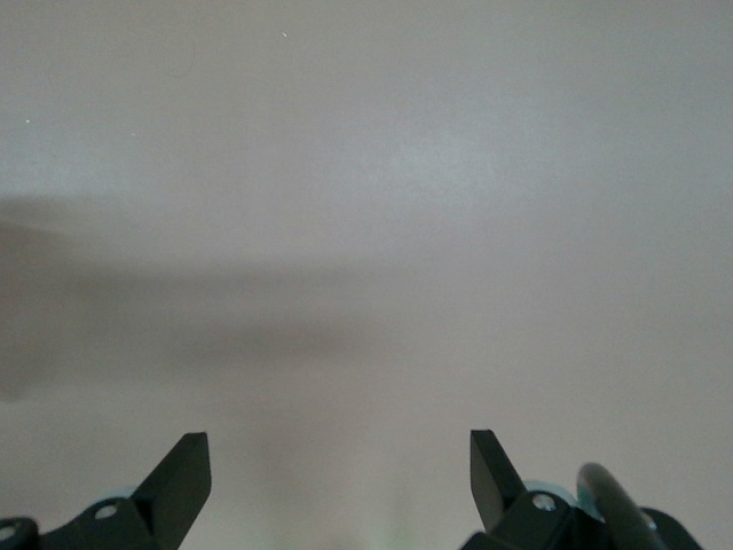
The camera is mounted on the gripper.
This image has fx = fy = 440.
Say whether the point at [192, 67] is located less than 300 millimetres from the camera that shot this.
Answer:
No
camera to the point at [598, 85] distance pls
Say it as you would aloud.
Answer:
Five hundred eighty-two millimetres
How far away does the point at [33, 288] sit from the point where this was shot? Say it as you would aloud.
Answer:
Six hundred thirty millimetres
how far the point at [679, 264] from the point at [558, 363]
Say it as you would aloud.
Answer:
Two hundred seventeen millimetres
